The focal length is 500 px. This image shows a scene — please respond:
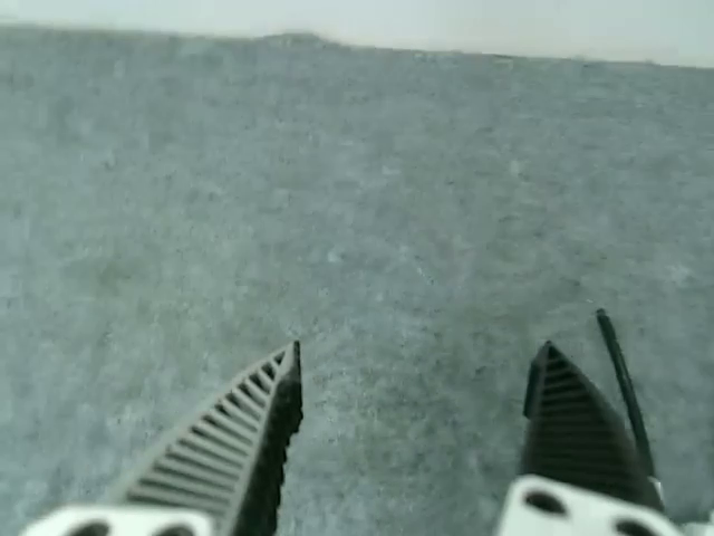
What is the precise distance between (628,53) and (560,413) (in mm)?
327

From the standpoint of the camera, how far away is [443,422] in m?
0.210

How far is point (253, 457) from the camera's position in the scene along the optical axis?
87mm

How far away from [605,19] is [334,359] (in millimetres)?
277

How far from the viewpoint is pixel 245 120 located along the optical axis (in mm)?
289

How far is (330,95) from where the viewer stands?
30.1 centimetres

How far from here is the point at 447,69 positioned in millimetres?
316

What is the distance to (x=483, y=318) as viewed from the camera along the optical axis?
0.764 ft

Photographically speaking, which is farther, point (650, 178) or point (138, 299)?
point (650, 178)

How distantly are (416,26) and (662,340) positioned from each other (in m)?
0.237

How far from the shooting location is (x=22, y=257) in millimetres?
241

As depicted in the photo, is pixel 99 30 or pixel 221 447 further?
pixel 99 30

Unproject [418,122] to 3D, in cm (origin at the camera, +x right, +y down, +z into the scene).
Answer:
(3.8, -8.6, 29.4)

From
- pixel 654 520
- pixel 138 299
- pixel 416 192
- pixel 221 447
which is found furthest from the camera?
pixel 416 192

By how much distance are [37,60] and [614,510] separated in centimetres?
36.7

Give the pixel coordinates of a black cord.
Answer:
(620, 381)

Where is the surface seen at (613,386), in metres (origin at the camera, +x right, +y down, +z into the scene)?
(0.114, 0.052, 0.222)

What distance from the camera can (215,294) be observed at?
232 millimetres
